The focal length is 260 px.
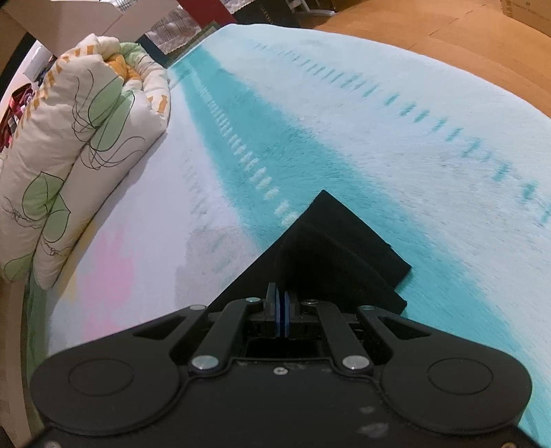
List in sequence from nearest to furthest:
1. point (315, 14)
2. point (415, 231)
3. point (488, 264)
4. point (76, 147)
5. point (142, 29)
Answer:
point (488, 264), point (415, 231), point (76, 147), point (142, 29), point (315, 14)

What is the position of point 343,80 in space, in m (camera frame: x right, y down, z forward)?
(0.071, -0.172, 0.266)

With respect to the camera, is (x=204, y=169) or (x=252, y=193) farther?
(x=204, y=169)

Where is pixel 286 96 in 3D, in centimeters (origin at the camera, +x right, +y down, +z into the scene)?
(0.4, -16.7, 30.3)

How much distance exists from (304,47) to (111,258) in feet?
1.544

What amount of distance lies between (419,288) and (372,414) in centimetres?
13.4

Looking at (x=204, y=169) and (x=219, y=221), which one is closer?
(x=219, y=221)

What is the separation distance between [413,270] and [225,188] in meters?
0.210

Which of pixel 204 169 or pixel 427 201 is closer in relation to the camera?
pixel 427 201

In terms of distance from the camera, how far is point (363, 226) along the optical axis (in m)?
0.185

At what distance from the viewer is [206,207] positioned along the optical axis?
28.8cm

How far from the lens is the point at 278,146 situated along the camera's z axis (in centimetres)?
27.0

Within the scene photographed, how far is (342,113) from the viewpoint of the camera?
246 millimetres

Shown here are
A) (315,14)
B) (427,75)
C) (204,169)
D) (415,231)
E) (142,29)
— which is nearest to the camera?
(415,231)

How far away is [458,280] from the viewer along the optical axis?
0.141 meters

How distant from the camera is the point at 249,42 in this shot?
46.2cm

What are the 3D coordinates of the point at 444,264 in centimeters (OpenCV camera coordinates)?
(10.9, 2.4, 15.0)

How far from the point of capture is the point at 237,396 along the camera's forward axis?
0.150 ft

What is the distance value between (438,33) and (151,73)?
1040mm

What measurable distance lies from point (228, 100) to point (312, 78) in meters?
0.145

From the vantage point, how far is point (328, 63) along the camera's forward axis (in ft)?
0.968

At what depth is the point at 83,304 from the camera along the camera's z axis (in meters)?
0.377

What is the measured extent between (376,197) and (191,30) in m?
1.218
